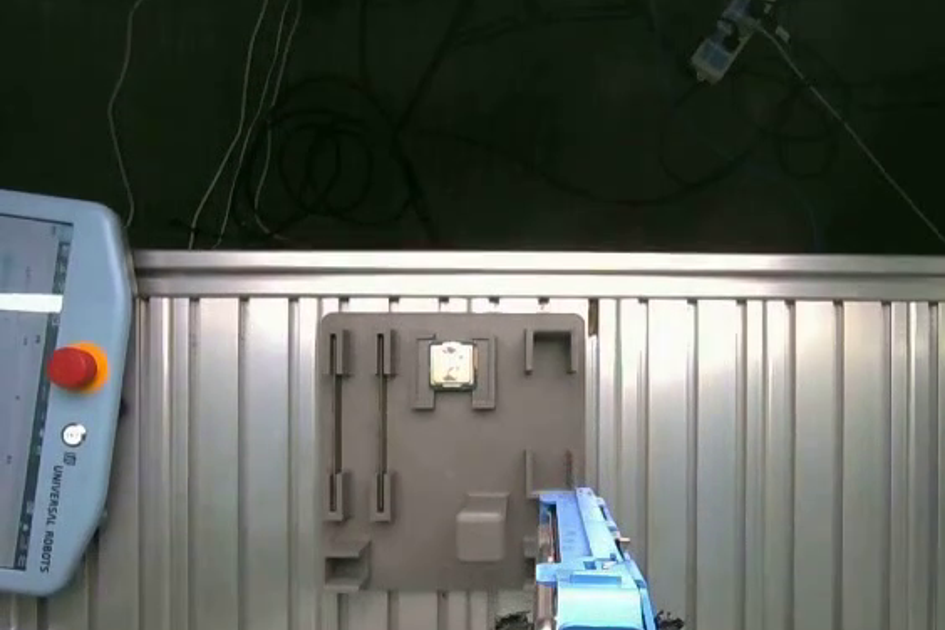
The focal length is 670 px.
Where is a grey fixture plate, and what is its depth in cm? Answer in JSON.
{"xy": [453, 454], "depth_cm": 51.9}
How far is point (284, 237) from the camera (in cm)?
135.6
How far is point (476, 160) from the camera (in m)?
1.36
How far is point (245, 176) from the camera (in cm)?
135.9
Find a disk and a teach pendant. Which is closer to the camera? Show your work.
Disk: at (587, 572), depth ≈ 15.3 cm
Teach pendant: at (51, 404), depth ≈ 48.5 cm
Depths: 15.3 < 48.5
Answer: disk
